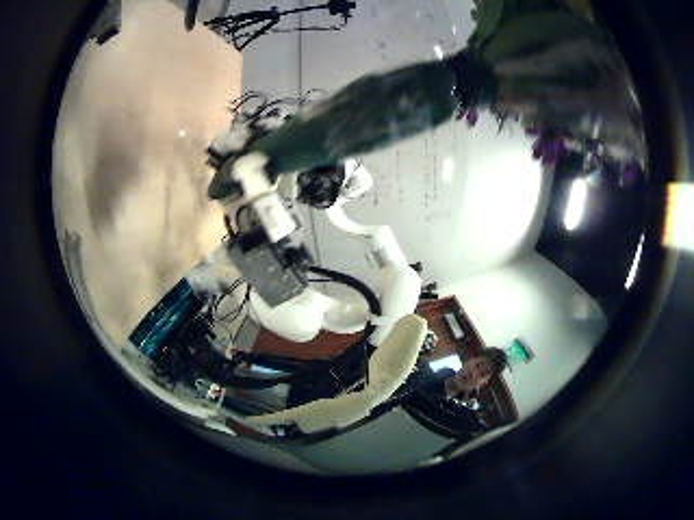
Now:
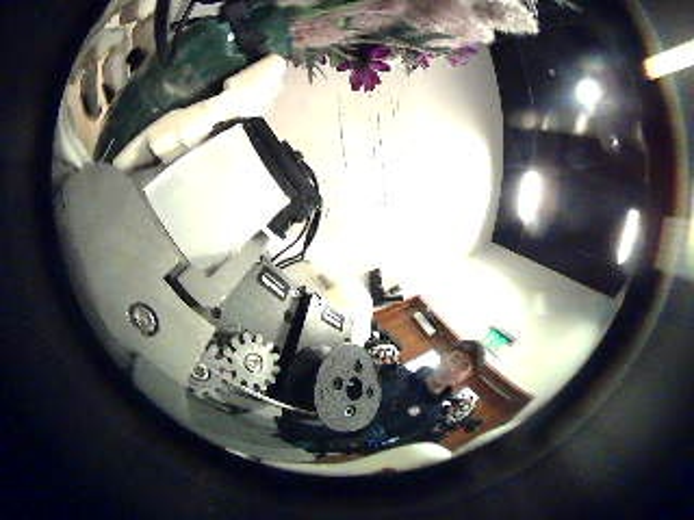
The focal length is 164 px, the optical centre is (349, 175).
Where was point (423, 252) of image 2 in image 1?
[466, 252]
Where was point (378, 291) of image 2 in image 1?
hidden
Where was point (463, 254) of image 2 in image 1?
[503, 261]
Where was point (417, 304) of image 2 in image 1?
[451, 304]
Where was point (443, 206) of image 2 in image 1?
[492, 206]
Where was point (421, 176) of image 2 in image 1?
[473, 171]
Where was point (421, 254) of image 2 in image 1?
[464, 254]
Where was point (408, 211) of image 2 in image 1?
[456, 207]
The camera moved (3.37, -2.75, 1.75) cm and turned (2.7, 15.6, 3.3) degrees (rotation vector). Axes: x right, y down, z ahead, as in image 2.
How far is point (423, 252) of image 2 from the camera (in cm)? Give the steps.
Same point in image 1: (466, 252)
Lens distortion: too large to triangulate
Estimated depth ≈ 138.5 cm
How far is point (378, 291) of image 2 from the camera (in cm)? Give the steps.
Same point in image 1: hidden, so can't triangulate
Estimated depth ≈ 121.5 cm
